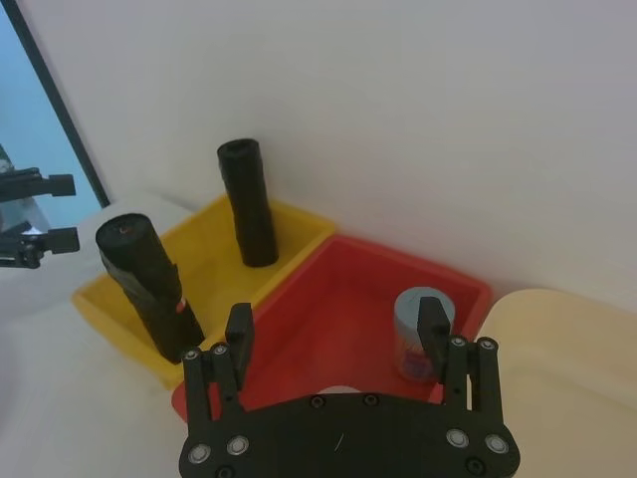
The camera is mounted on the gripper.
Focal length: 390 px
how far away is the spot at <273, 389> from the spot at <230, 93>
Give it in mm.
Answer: 323mm
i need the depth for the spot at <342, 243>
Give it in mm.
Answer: 428mm
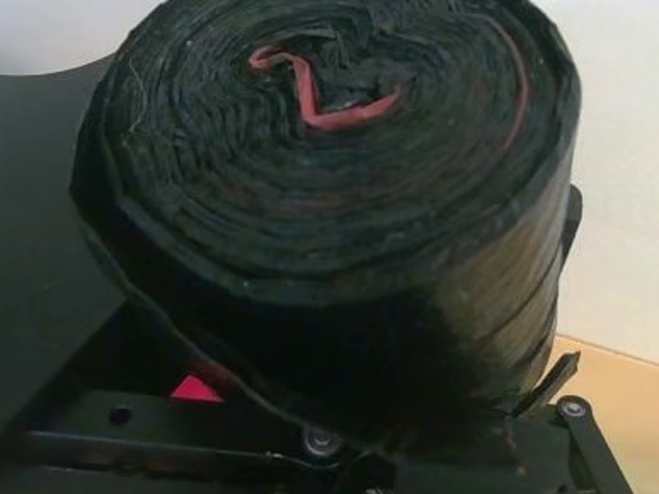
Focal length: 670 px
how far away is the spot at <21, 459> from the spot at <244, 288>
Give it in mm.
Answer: 44mm
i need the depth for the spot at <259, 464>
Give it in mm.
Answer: 86mm
